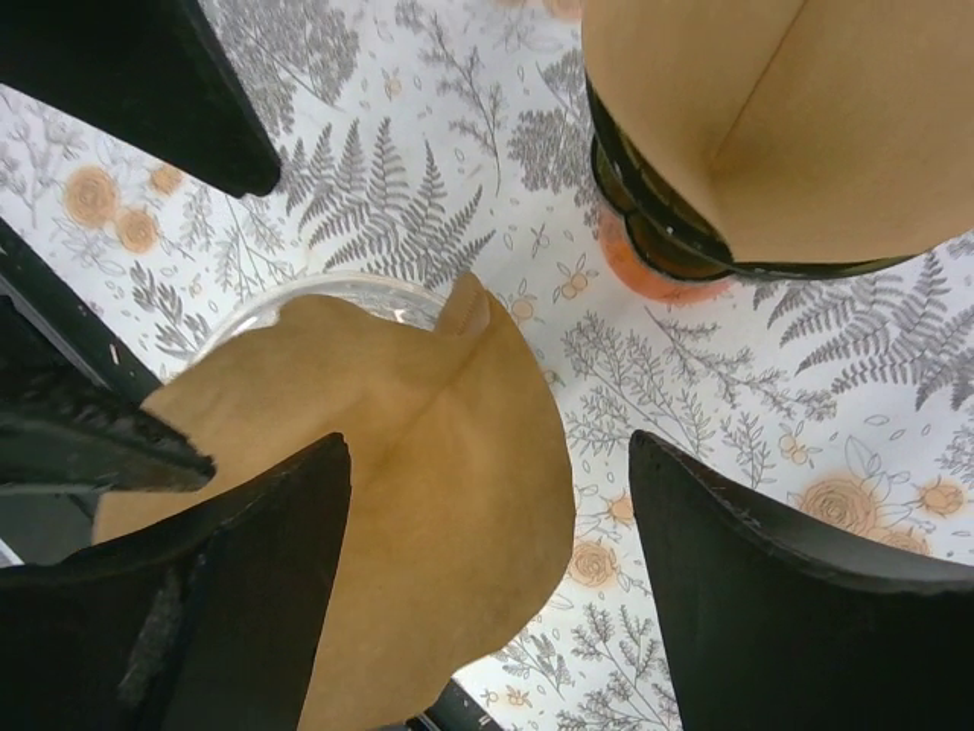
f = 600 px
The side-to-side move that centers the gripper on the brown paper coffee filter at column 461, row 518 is 0.2 in to the left.
